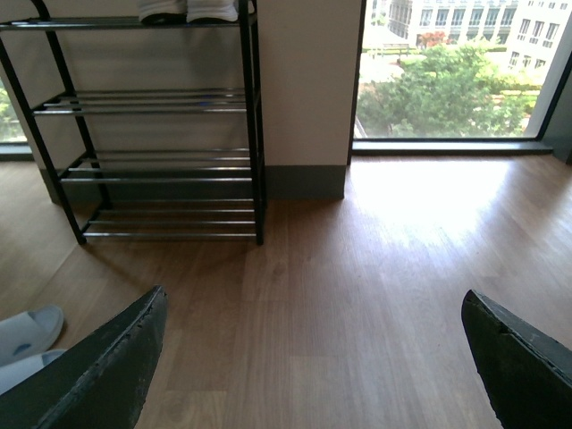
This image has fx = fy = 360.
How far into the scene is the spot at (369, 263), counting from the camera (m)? 0.881m
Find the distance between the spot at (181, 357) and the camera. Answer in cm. 66.4cm
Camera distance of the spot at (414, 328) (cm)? 71.8cm
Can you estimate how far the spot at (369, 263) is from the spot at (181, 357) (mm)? 481mm
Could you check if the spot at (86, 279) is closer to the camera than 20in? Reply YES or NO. NO
